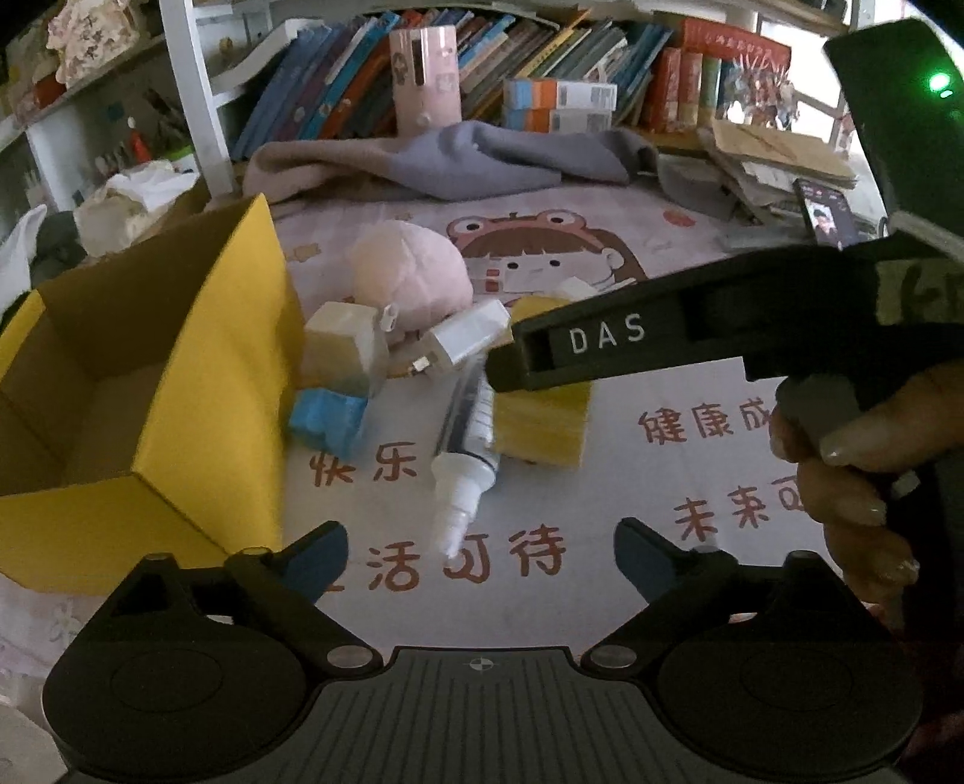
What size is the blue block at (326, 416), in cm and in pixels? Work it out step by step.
Actual span ≈ 3.6 cm
Opposite edges: (316, 449), (335, 391)
Span in the image = √((335 - 316)² + (449 - 391)²) = 61 px
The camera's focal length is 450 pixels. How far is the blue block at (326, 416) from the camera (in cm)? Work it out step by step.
Depth = focal length × actual span / span in the image = 450 × 3.6 / 61 = 26.6 cm
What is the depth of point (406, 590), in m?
0.205
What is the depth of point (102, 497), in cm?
11.2
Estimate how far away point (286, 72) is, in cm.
45.1
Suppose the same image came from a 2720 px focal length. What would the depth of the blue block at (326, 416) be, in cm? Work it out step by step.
Depth = focal length × actual span / span in the image = 2720 × 3.6 / 61 = 160.5 cm
